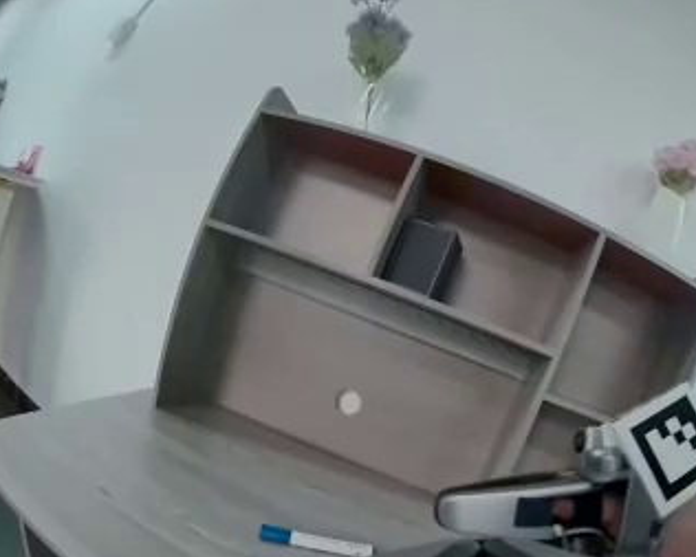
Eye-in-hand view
[request] In this photo, does the marker at column 313, row 544 lie less than 180 mm from the point the shot was taken from? (yes/no)
[reply] no
[request] Between the marker at column 313, row 544 and point column 382, row 188, what's the distance in millimeters?
[reply] 488 mm or so.
[request] Looking at this photo, what's the depth of point column 648, row 89 in millimeters?
[reply] I'd say 470 mm.
[request] Measure how far point column 338, row 212 and point column 628, row 364 are from each other. Answer in millimeters.
[reply] My estimate is 519 mm.
